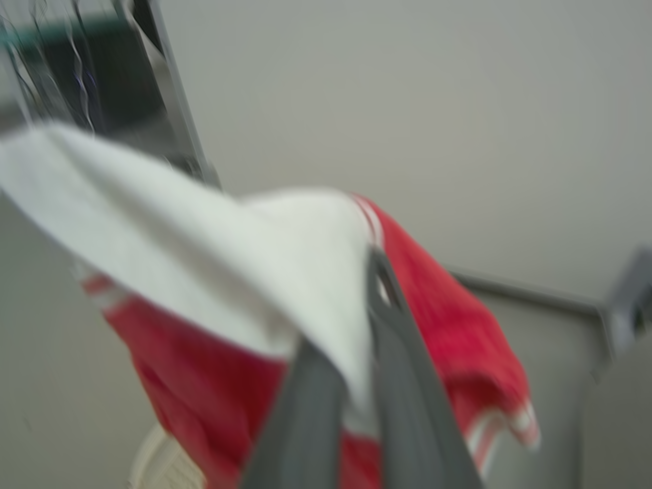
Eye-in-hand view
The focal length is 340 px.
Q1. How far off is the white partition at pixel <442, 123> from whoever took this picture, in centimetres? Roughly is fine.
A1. Around 54 cm.

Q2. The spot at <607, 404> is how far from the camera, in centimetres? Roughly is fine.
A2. 35 cm.

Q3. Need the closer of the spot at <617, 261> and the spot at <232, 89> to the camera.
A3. Closer: the spot at <617, 261>

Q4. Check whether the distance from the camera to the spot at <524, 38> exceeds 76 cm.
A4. nope

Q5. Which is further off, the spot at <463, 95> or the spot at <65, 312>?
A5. The spot at <65, 312> is more distant.

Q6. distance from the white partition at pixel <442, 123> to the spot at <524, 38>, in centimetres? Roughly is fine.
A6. roughly 16 cm

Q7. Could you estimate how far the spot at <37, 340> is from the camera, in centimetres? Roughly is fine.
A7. It's 79 cm away.

